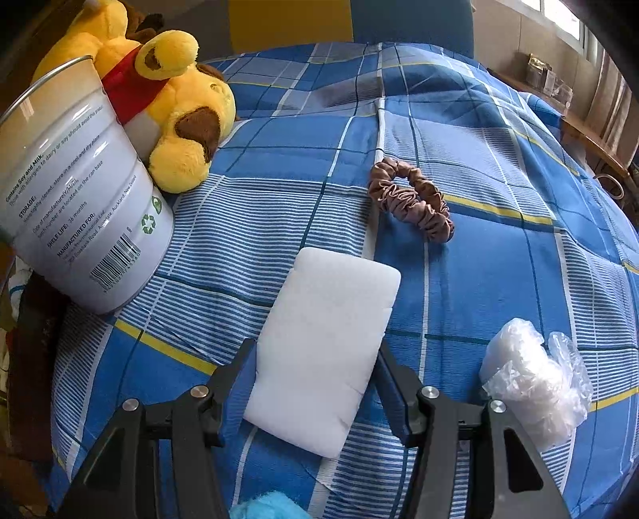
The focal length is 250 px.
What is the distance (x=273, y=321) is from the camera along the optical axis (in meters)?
0.12

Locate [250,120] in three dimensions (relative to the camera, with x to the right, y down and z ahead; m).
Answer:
(-0.082, -0.207, 0.264)

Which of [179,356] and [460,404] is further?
[179,356]

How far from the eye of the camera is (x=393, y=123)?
8.91 inches

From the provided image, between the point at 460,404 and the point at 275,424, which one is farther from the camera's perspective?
the point at 275,424

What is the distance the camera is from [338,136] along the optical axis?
0.710ft

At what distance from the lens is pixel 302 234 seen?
160 mm

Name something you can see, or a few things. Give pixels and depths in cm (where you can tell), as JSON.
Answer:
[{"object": "brown scrunchie", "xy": [411, 198], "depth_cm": 13.7}, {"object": "bed", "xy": [499, 260], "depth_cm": 13.6}, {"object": "white sponge", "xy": [324, 347], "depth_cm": 10.6}, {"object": "plush", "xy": [172, 100], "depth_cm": 13.8}, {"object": "crumpled plastic bag", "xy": [535, 375]}, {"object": "tin", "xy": [80, 192]}]

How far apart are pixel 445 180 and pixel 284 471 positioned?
0.23m

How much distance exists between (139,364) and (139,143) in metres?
0.17

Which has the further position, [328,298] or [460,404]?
[328,298]

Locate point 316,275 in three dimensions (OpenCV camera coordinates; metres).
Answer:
(0.001, -0.002, 0.123)

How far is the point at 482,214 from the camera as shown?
0.508 feet

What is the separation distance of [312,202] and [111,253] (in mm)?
146

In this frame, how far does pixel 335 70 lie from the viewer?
0.36 m

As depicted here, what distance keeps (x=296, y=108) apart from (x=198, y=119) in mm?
244

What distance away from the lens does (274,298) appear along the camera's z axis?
14.0cm

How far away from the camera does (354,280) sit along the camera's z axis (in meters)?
0.12
